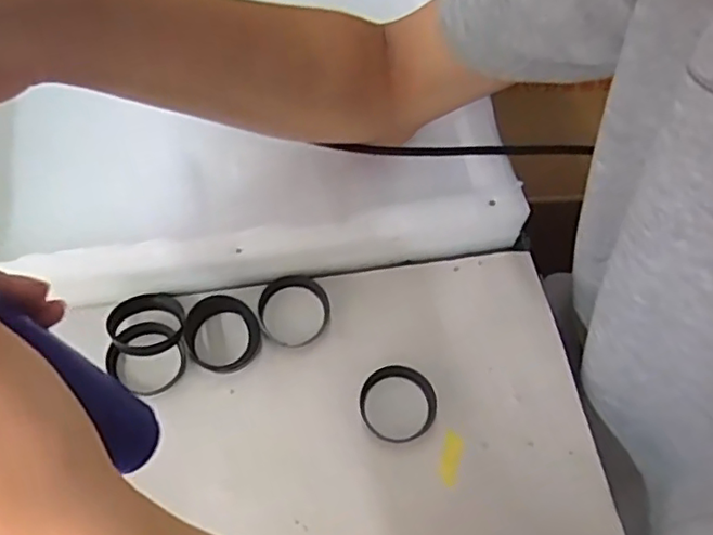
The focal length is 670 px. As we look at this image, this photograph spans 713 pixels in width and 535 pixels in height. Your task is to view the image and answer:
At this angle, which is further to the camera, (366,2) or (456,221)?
(366,2)

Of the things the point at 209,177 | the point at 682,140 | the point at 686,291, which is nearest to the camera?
the point at 682,140

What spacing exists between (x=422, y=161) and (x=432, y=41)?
76 mm

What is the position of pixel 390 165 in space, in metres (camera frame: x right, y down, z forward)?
(0.022, -0.065, 0.429)

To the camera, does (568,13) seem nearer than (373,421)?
Yes

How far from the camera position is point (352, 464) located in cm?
37.8

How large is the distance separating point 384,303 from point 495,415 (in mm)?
96

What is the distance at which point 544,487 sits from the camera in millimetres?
378

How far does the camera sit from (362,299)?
0.42 meters

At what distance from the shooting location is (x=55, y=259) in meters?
0.38

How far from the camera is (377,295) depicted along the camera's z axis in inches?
16.78

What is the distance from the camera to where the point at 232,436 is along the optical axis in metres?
0.38

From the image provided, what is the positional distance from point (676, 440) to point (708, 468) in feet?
0.08

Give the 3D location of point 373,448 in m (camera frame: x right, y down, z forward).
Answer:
(0.010, 0.103, 0.382)

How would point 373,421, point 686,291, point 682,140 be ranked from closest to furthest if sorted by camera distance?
point 682,140
point 686,291
point 373,421

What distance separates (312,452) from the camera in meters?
0.38

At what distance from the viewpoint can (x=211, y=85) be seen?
1.034ft

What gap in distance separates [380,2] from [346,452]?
355 mm

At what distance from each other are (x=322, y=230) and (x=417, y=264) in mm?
74

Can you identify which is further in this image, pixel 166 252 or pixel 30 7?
pixel 166 252

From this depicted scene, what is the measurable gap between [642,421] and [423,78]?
0.800ft

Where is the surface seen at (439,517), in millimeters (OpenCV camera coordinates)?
(45, 137, 367)

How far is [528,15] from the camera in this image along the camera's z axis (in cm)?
33.5
